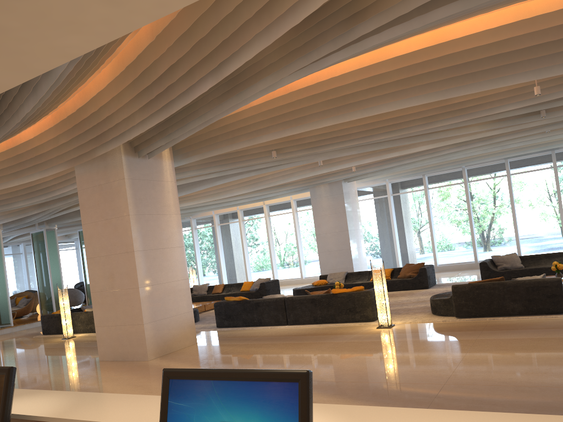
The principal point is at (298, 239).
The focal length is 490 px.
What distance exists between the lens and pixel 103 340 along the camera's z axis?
8786 mm

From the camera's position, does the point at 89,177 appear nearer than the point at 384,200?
Yes

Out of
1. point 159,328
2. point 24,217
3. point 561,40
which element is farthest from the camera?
point 24,217

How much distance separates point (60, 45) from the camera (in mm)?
2096

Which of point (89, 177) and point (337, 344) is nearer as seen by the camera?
point (337, 344)

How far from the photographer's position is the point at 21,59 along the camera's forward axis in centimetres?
218

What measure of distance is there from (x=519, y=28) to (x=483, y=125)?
429cm

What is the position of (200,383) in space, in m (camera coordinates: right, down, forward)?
(-0.30, 0.44, 1.47)

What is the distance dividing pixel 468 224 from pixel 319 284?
6.13 metres

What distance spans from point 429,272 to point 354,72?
7367 millimetres

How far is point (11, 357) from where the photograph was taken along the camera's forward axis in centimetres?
1069

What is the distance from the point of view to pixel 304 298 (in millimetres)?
9700

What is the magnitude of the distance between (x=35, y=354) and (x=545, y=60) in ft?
36.4

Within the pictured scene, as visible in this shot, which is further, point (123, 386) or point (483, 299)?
point (483, 299)

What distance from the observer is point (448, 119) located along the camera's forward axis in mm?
9210

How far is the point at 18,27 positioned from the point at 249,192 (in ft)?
49.6

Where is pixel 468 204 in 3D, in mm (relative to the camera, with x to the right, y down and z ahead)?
(5845, -1202, 16734)

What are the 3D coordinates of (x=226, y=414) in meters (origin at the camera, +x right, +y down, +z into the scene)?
(-0.21, 0.50, 1.40)

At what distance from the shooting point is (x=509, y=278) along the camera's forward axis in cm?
1179

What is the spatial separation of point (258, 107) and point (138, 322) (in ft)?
13.6

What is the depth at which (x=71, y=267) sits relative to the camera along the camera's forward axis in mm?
26488

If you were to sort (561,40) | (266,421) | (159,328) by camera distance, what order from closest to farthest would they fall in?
1. (266,421)
2. (561,40)
3. (159,328)

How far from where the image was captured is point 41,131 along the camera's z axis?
772 centimetres
